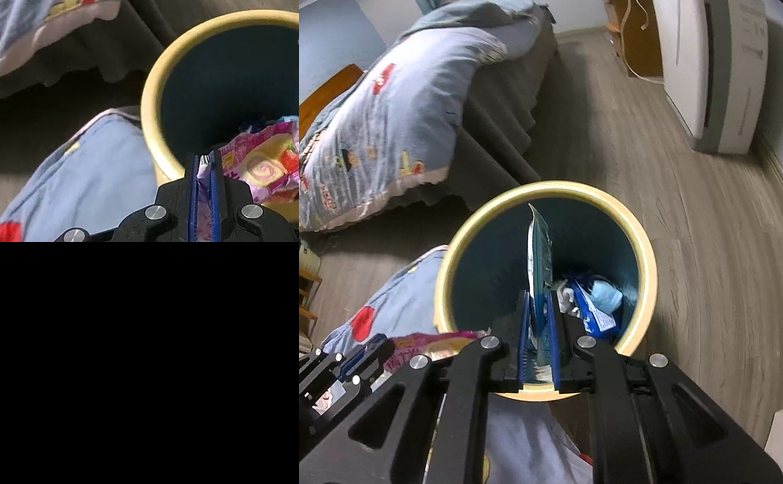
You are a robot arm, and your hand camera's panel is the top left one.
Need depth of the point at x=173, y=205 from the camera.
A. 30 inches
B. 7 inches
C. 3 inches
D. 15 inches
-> C. 3 inches
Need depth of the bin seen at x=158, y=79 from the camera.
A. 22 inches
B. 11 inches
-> B. 11 inches
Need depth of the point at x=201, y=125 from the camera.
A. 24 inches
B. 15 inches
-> B. 15 inches
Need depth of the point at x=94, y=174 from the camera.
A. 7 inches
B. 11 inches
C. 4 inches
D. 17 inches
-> B. 11 inches
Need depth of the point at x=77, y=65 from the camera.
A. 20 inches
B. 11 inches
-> A. 20 inches
